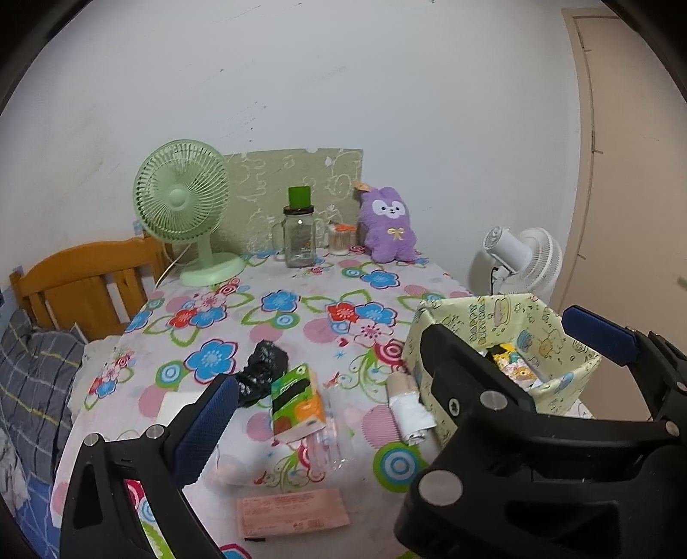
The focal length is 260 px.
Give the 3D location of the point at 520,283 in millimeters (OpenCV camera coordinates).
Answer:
(554, -56, 709)

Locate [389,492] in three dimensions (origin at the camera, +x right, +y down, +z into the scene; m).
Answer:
(0.039, 0.172, 0.190)

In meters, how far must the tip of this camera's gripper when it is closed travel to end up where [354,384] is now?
0.193

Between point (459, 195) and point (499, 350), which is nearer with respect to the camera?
point (499, 350)

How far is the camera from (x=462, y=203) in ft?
2.545

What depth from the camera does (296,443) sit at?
23.7 centimetres

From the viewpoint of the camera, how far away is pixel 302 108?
54.8 cm

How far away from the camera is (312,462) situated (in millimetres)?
211

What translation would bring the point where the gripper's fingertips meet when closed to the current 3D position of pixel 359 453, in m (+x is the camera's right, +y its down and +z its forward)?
(0.013, 0.115, 0.098)

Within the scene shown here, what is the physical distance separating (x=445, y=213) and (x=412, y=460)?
759 millimetres

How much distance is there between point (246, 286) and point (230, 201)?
0.904 feet

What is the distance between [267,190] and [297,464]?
63.9 cm

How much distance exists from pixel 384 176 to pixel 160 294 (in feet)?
2.167

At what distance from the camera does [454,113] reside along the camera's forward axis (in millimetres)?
618

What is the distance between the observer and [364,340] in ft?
1.264

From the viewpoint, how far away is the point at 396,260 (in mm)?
666

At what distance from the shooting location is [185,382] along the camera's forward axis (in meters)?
0.294

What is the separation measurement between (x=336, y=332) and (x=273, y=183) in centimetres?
46.2

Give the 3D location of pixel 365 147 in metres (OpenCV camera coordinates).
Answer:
(0.052, -0.420, 0.636)

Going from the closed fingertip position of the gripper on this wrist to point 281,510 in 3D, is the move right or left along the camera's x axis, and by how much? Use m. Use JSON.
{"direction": "left", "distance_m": 0.053}

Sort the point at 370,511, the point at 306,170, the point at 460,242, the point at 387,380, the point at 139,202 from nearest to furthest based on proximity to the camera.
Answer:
the point at 370,511, the point at 387,380, the point at 139,202, the point at 306,170, the point at 460,242

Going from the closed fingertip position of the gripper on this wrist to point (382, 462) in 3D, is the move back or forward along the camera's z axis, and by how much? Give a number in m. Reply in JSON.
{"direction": "forward", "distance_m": 0.089}

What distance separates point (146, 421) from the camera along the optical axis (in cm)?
22.6

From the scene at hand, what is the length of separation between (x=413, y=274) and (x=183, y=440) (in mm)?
576

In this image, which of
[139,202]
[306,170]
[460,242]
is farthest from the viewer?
[460,242]

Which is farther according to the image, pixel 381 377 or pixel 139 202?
pixel 139 202

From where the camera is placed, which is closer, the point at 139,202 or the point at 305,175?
the point at 139,202
